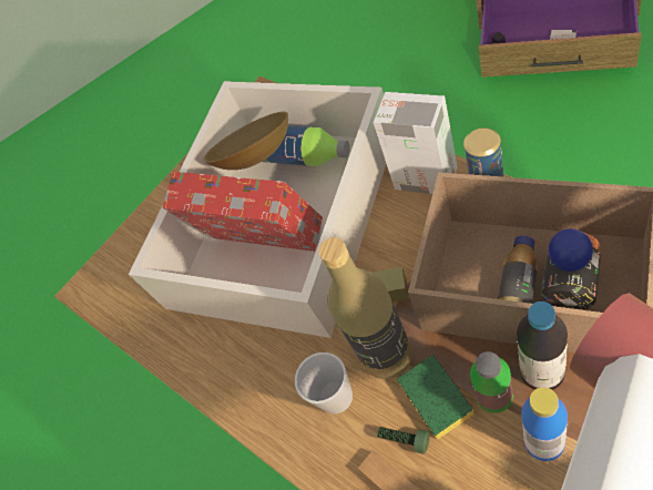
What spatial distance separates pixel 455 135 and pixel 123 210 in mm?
1217

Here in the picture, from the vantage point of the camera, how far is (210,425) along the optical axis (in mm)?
1898

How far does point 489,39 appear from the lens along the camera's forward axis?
2366 millimetres

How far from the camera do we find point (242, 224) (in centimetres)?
101.6

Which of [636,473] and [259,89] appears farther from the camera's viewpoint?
[259,89]

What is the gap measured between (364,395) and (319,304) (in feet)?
0.474

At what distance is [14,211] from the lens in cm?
260.3

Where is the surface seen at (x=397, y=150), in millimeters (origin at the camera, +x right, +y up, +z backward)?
(110, 147, -1020)

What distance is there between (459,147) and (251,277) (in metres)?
1.265

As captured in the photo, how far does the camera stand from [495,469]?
33.05 inches

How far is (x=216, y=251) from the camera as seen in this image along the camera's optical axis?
115.3 centimetres

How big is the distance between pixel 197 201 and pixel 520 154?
4.503ft

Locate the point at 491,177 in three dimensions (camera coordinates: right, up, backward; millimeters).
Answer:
(235, 96, -931)

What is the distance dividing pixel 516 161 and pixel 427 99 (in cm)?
119.6

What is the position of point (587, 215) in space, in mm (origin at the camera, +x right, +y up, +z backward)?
(376, 42, -935)

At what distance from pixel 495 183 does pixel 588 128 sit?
1.314 meters

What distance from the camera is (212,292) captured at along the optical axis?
983mm

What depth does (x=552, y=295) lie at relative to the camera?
88.5cm

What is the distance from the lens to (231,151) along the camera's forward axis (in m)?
1.167
